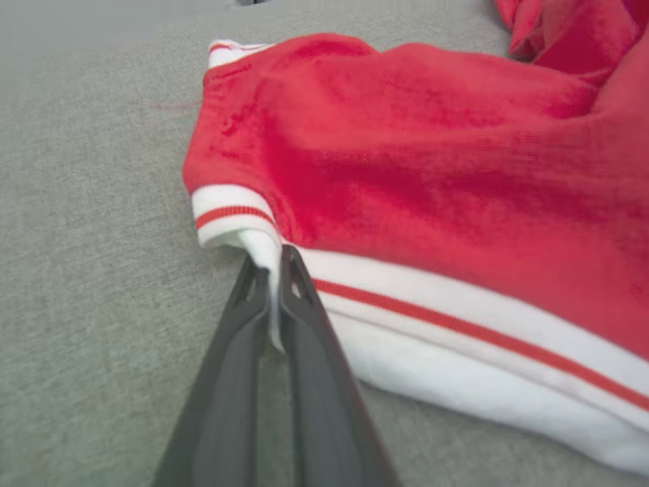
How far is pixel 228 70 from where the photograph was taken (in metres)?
0.128

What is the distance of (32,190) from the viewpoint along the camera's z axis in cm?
11.7

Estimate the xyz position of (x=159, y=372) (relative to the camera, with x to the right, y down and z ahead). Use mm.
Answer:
(-46, 37, 90)

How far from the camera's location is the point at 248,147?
0.118m

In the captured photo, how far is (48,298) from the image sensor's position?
0.313 ft

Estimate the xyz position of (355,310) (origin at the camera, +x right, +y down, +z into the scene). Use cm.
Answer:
(0.9, 1.9, 9.8)

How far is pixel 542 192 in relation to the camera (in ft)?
0.348

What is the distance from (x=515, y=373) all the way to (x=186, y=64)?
200mm

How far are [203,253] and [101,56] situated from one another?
0.166 meters

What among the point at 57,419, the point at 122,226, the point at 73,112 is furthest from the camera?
the point at 73,112

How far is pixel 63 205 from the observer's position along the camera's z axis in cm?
11.4

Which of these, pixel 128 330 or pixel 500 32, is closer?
pixel 128 330

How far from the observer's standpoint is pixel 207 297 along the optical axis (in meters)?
0.102

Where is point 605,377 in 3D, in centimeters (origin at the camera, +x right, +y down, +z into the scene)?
(7.3, 3.5, 9.4)

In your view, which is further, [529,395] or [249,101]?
[249,101]

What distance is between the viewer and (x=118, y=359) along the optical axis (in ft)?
0.294

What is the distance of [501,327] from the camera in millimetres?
98

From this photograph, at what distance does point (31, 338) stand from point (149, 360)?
38mm

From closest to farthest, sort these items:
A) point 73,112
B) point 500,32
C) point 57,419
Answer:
1. point 57,419
2. point 73,112
3. point 500,32

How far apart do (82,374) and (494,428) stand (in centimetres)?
11.5

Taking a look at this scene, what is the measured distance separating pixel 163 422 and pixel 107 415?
0.016 m

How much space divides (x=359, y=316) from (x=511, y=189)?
60 mm
